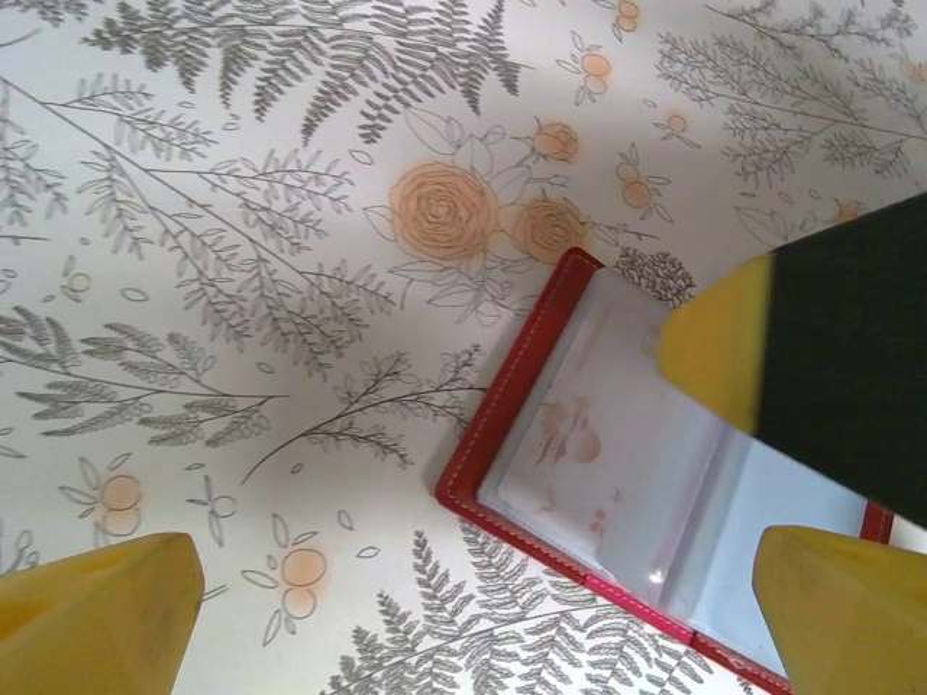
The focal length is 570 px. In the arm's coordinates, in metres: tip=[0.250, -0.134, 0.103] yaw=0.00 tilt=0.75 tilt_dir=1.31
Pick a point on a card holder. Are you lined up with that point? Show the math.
Card holder: pixel (638, 478)
Going straight down, the gripper lands at: (410, 530)
Error right in the picture ≈ 0.075 m
Error up in the picture ≈ 0.016 m
Picture right, in the arm's axes = (cos(yaw), sin(yaw)) = (cos(0.00), sin(0.00)) = (1.000, 0.000)
Picture up, in the arm's axes = (-sin(yaw), cos(yaw)) = (0.000, 1.000)
Move = error right · picture right + error up · picture up = 0.075 · (1.000, 0.000) + 0.016 · (0.000, 1.000) = (0.075, 0.016) m
Target = tip + move = (0.250, -0.134) + (0.075, 0.016) = (0.325, -0.118) m
Length of the move = √(0.075² + 0.016²) = 0.077 m
Lined up (within 0.02 m)? 0.077 ≥ 0.02, so no
